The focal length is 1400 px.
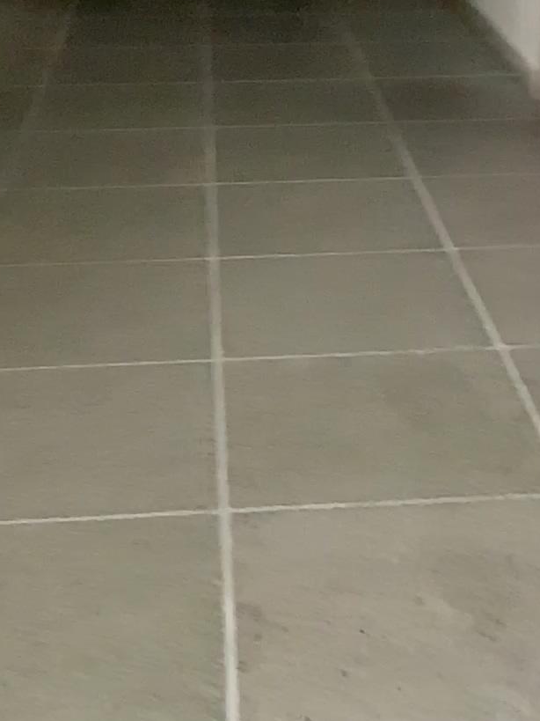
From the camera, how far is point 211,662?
232cm

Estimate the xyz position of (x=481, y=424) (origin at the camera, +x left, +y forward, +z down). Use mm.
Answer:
(-455, 3020, 137)

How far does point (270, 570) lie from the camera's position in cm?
255

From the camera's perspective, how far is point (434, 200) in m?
4.34

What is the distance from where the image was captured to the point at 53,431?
9.95 feet

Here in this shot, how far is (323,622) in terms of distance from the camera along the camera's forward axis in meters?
2.41

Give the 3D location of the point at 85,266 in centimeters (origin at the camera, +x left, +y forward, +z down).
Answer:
(51, 387, -26)

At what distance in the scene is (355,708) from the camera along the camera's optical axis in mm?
2211

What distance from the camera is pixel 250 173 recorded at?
4.61 m

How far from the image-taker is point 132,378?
3.25 metres

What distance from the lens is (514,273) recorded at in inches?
149
